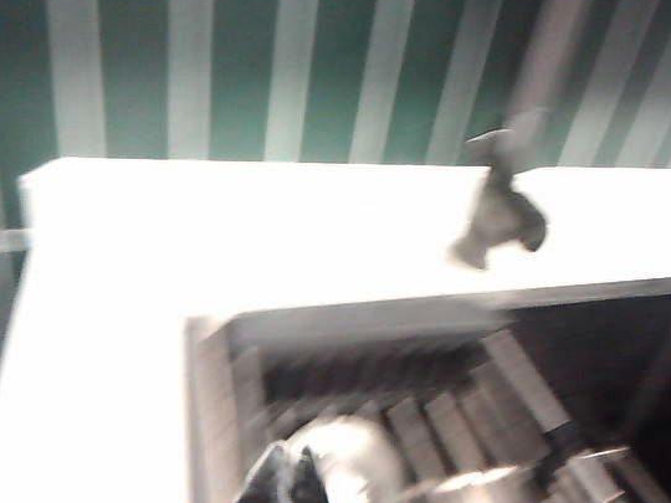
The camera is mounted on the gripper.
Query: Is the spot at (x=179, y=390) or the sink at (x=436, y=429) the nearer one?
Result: The spot at (x=179, y=390) is nearer the lens.
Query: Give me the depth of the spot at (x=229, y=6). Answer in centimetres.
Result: I'd say 42.0 centimetres.
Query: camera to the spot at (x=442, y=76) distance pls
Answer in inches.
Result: Maybe 19.3 inches.
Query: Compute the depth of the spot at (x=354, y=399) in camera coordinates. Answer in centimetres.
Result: Roughly 42.7 centimetres from the viewpoint.
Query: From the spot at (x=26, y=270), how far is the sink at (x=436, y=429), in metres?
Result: Estimated: 0.353 metres.
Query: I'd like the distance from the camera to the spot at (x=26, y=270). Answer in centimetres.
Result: The spot at (x=26, y=270) sits about 46.9 centimetres away.
